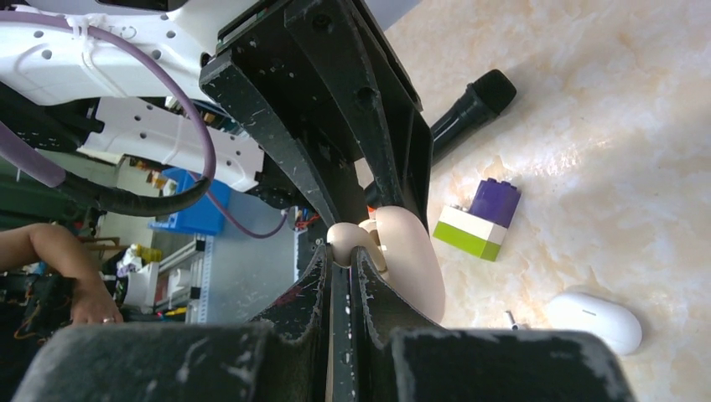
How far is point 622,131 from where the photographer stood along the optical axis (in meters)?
0.33

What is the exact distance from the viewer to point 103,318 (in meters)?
0.74

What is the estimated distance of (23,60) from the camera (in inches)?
10.85

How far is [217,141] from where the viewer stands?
0.47 meters

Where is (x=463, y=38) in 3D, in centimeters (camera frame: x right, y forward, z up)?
(14.5, 48.7, 22.4)

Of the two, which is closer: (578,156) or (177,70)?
(177,70)

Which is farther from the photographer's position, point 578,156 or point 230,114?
point 578,156

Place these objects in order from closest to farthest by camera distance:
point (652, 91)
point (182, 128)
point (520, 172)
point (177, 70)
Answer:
point (177, 70) < point (652, 91) < point (520, 172) < point (182, 128)

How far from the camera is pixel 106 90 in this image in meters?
0.30

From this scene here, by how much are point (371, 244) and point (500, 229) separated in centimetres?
26.9

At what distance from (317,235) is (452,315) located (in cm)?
26.7

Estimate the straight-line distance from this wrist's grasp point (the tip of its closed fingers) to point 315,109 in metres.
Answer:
0.07

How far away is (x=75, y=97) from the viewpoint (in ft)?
1.04

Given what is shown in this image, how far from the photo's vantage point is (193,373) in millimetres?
32

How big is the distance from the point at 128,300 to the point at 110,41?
94.8cm

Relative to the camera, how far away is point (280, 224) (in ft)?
2.17

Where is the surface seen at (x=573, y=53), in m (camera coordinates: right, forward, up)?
(0.228, 0.376, 0.158)

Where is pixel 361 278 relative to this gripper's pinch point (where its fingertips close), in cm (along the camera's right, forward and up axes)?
(0.6, -4.3, -0.1)

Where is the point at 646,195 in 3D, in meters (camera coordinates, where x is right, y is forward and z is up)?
(0.246, 0.303, 0.007)

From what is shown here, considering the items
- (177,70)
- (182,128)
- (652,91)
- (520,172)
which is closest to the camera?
(177,70)

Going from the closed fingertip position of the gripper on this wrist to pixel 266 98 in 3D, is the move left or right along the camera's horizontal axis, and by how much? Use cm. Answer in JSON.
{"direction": "left", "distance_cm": 3.5}

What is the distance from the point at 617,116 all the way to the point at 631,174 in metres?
0.06

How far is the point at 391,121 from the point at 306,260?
46.3 cm

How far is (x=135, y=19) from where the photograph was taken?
285mm

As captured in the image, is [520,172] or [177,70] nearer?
[177,70]

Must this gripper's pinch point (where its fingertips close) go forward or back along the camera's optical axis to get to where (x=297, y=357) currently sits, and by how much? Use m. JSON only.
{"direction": "back", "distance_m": 0.103}

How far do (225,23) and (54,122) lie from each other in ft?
0.97
